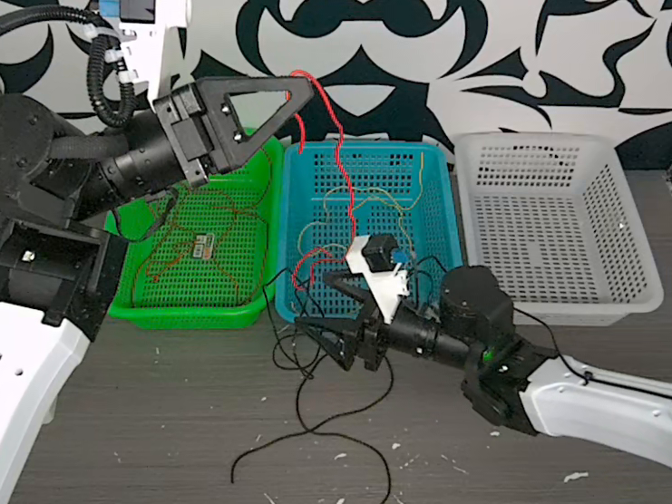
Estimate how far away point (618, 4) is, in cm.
104.1
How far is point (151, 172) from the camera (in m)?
0.489
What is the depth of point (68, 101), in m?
1.157
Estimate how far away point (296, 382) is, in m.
0.980
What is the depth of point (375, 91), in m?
1.153
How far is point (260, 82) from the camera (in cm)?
49.3
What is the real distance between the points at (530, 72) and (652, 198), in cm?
34.1
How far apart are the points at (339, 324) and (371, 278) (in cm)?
6.0
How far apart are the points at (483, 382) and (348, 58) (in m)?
0.629
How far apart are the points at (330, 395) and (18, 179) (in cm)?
63.7
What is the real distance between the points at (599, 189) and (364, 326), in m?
0.628
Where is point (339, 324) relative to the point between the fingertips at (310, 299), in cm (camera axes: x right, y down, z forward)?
3.2, 2.0, -6.9
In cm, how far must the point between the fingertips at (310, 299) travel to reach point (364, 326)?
9.3
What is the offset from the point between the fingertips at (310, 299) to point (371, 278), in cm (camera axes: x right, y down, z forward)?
6.5, -2.8, -8.4
